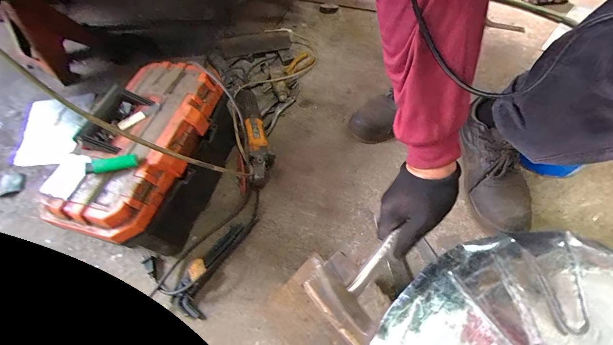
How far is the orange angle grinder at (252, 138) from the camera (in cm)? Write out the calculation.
Edges: (245, 88), (262, 188)
Physical size ~ 25.1 cm
Size in the image = sqrt((262 - 245)**2 + (188 - 88)**2) = 101 px
Focal length ~ 280 px
Distance = focal length * physical size / size in the image = 280 * 25.1 / 101 = 69.6 cm
